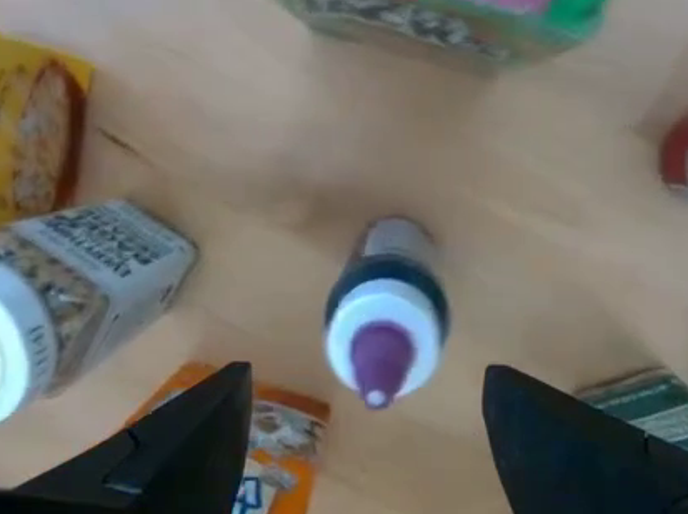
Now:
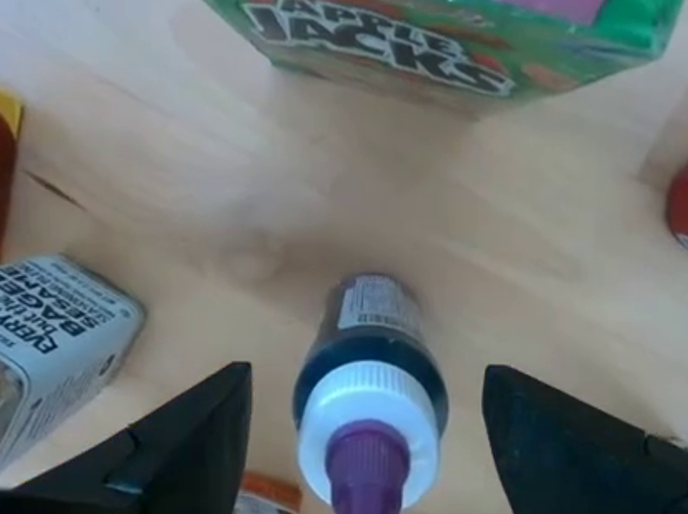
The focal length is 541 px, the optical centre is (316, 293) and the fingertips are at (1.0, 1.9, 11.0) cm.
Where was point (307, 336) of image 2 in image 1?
[336, 270]
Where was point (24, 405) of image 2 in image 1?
[108, 317]
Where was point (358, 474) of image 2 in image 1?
[375, 354]
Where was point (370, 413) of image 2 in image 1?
[387, 315]
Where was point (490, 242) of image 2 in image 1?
[500, 189]
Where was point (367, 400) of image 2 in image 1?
[384, 306]
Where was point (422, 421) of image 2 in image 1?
[428, 326]
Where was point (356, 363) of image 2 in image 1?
[376, 280]
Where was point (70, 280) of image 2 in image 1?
[135, 220]
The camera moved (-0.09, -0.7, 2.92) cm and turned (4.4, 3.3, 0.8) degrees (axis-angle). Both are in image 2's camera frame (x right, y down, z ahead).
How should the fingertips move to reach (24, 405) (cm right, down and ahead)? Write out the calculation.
Same point in image 1: (108, 317)
Lens distortion: small
With the camera's turn undone = (108, 317) rotated by (-4.4, -3.3, -0.8) degrees = (70, 363)
Disparity in x = 70 - 24 = 46 px
Pixels from centre = 70 - 316 = -246 px
Depth = (focal length × move right - pixels from centre × move ahead) / disparity = (541 × (-0.09) - (-246) × 2.92) / 46 = (-48.69 - (-718.32)) / 46 = 669.63 / 46 = 14.6 cm
Right of the camera = (x - centre x) × depth / focal length = (24 - 316) × 14.6 / 541 = -7.9 cm
Down from the camera = (y - centre y) × depth / focal length = (405 - 293) × 14.6 / 541 = 3.0 cm
Offset = (right, down, depth) - fingertips = (-7.9, 3.0, 14.6) - (1.0, 1.9, 11.0) = (-8.9, 1.1, 3.6) cm
Between the fingers? no
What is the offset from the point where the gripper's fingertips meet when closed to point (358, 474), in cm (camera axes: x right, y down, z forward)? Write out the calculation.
Same point in image 1: (375, 354)
Lens distortion: small
With the camera's turn undone = (375, 354) rotated by (-4.4, -3.3, -0.8) degrees = (345, 396)
Disparity in y = 396 - 474 = -78 px
Pixels from centre = 396 - 293 = 103 px
Depth = (focal length × move down - pixels from centre × move ahead) / disparity = (541 × (-0.7) - 103 × 2.92) / (-78) = (-378.7 - 300.76) / (-78) = -679.46 / (-78) = 8.7 cm
Right of the camera = (x - centre x) × depth / focal length = (358 - 316) × 8.7 / 541 = 0.7 cm
Down from the camera = (y - centre y) × depth / focal length = (474 - 293) × 8.7 / 541 = 2.9 cm
Offset = (right, down, depth) - fingertips = (0.7, 2.9, 8.7) - (1.0, 1.9, 11.0) = (-0.3, 1.0, -2.3) cm
Between the fingers? yes
